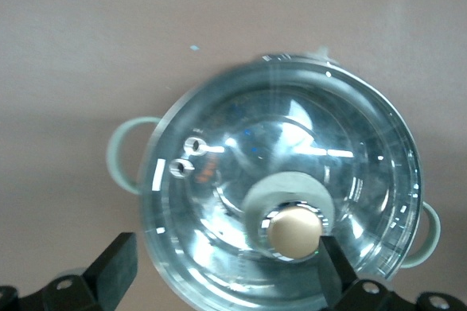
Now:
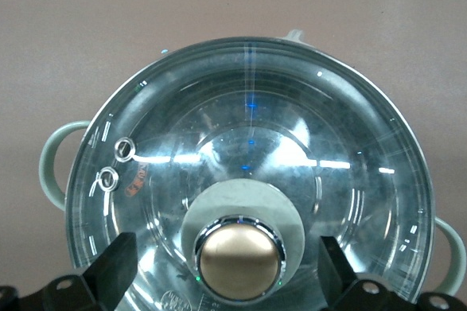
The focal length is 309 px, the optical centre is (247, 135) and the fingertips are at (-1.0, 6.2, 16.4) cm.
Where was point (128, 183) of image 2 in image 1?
[197, 172]
